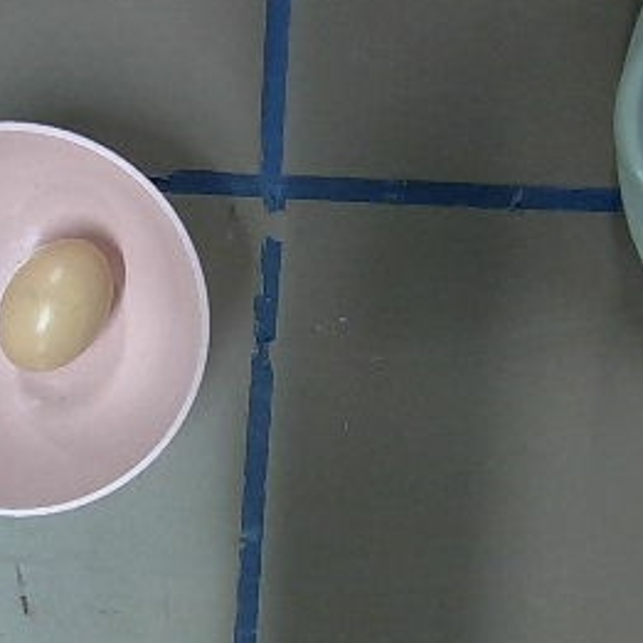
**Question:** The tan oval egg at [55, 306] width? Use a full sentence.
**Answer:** The tan oval egg at [55, 306] is approximately 56 millimeters in width.

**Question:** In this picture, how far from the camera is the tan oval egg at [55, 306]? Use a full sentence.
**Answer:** Looking through the camera, the tan oval egg at [55, 306] is about 460 millimeters away.

